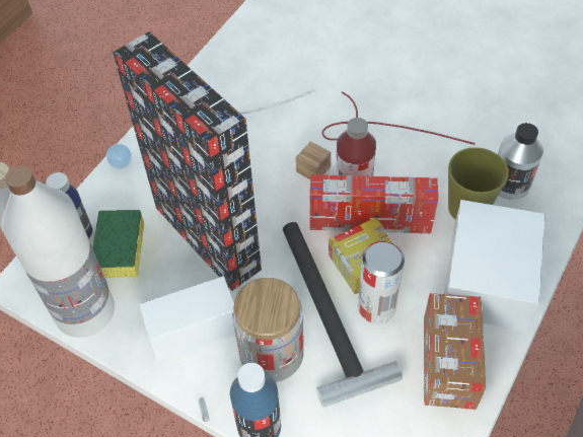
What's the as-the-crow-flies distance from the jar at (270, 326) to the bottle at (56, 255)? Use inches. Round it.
approx. 11 inches

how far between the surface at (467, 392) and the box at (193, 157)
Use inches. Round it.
approx. 17 inches

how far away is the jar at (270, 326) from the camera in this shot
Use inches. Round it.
approx. 38 inches

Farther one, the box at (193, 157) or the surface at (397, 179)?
the surface at (397, 179)

